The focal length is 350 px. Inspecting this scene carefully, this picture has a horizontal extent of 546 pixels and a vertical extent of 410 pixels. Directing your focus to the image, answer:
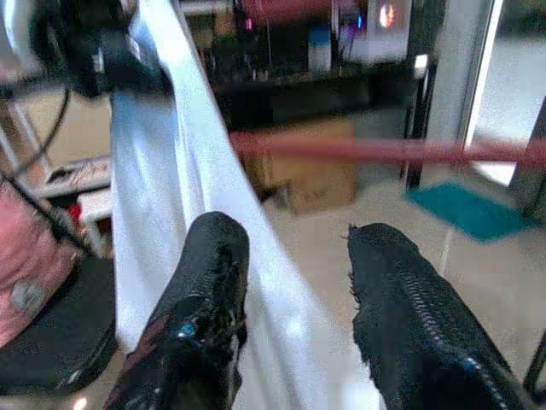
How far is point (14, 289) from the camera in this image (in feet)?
2.415

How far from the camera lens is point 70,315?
0.800 metres

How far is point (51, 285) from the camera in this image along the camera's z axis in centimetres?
82.0

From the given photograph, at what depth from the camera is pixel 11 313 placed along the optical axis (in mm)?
733

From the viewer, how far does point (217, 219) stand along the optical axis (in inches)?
3.58

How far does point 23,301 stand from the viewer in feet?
2.466

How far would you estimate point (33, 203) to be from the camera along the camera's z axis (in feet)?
2.810

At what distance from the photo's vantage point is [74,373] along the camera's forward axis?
0.675 meters
